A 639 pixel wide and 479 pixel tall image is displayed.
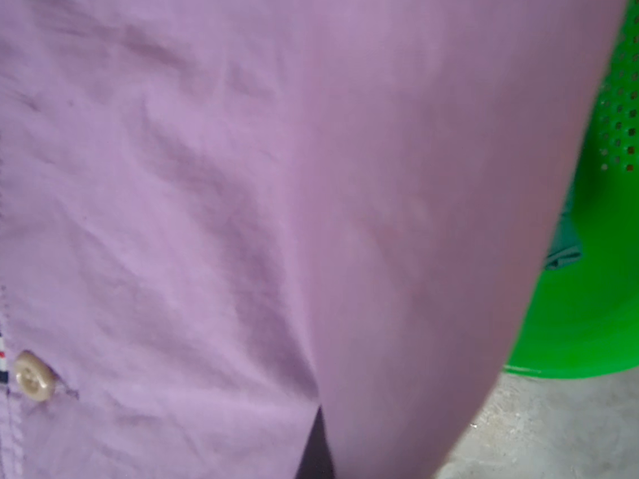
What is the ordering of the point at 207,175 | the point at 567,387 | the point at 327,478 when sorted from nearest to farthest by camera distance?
the point at 327,478
the point at 207,175
the point at 567,387

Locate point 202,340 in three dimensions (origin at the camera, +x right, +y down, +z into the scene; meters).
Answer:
(-0.030, 0.024, 0.107)

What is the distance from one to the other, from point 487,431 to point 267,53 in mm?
249

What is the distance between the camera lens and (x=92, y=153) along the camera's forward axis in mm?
104

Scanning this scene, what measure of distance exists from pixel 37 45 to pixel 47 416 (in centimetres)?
9.5

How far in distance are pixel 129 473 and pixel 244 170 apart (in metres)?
0.090

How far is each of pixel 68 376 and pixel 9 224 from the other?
0.138 ft

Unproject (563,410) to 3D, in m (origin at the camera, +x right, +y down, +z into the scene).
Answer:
(0.145, 0.094, 0.219)

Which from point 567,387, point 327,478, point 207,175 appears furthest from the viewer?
point 567,387

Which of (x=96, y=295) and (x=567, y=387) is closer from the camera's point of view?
(x=96, y=295)

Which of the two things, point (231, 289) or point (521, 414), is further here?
point (521, 414)

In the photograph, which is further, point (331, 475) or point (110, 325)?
point (110, 325)

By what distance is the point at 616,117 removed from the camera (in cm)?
14.6

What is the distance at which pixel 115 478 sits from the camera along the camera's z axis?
0.404 ft

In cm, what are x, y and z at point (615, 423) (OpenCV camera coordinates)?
(16.8, 9.7, 20.7)

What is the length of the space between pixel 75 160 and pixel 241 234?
4.8cm

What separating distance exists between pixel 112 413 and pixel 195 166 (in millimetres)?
70

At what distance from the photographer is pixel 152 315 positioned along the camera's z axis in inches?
4.29

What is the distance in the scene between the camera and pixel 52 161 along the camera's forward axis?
0.353 ft

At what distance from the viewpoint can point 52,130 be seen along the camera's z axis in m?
0.106

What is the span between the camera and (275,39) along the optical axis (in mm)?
88

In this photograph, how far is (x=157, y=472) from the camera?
119 millimetres

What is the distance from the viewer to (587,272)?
0.146 meters
